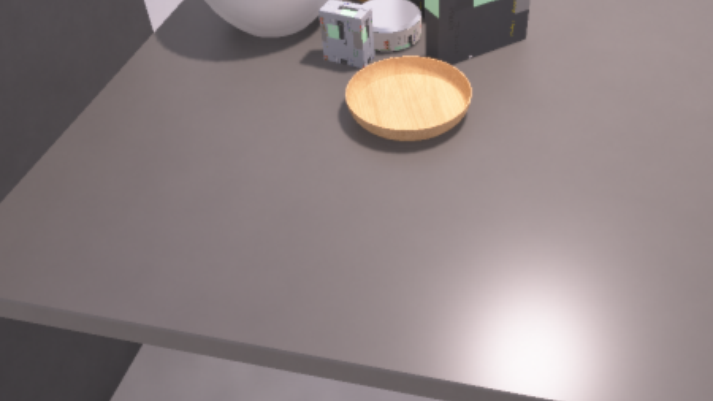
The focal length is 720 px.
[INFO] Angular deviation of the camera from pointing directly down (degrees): 46
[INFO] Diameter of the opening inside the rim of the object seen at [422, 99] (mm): 138
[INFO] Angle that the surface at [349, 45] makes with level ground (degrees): 90
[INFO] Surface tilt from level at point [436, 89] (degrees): 0
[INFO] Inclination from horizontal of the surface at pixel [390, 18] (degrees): 0
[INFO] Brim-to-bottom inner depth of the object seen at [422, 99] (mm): 19
